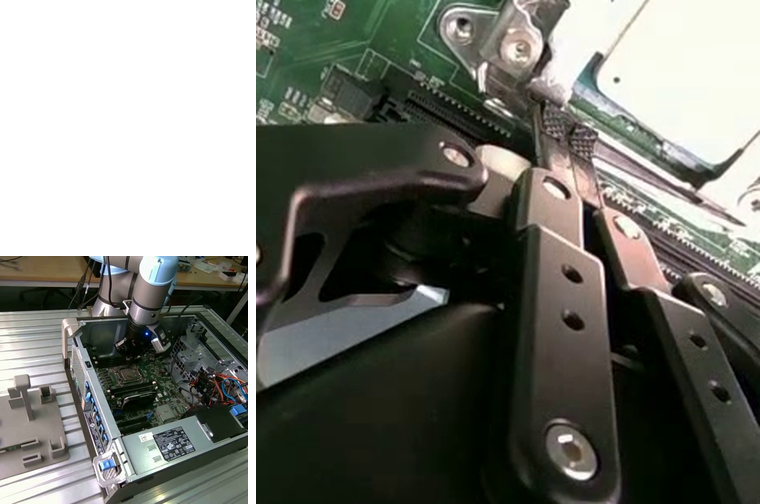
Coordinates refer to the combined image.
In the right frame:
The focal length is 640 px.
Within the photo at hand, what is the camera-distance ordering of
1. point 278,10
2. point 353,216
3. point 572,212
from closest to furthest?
1. point 353,216
2. point 572,212
3. point 278,10

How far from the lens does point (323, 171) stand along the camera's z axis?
0.10 m

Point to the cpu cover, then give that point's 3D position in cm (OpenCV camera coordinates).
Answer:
(759, 181), at (6.0, -1.7, 15.6)

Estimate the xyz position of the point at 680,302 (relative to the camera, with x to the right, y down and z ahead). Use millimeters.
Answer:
(30, 9, 113)

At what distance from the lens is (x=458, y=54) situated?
0.14m

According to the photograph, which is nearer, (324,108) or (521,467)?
(521,467)

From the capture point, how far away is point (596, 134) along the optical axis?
15.0cm

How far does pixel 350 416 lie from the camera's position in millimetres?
70

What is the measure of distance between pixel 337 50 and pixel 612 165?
70mm

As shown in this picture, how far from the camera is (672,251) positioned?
0.557ft

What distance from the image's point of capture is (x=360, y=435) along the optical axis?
0.223 ft

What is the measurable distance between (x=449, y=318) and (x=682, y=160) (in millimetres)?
87

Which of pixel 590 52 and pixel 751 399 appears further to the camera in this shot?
pixel 590 52

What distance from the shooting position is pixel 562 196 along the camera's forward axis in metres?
0.13

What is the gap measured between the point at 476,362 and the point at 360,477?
2.6 centimetres

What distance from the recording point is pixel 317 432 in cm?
6.6

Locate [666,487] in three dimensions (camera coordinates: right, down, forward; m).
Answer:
(0.021, 0.031, 0.084)
